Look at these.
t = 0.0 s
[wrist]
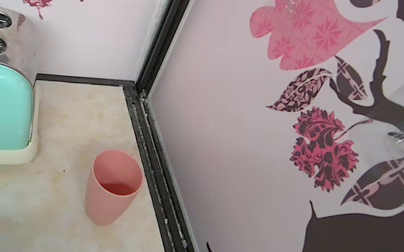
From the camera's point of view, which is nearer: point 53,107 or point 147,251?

point 147,251

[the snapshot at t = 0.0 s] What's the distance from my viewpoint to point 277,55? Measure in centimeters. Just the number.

50.4

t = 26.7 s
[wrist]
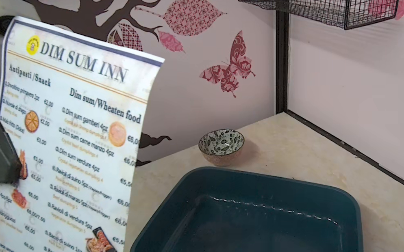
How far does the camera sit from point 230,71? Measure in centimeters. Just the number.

82.4

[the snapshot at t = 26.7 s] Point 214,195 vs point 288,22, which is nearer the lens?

point 214,195

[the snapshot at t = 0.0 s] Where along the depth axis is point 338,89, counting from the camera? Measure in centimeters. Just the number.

43.0

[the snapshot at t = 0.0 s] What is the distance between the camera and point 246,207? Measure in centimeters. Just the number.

54.9

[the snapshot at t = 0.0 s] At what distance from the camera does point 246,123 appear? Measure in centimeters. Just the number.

55.4

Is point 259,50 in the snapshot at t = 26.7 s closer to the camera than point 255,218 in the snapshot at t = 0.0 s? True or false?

False

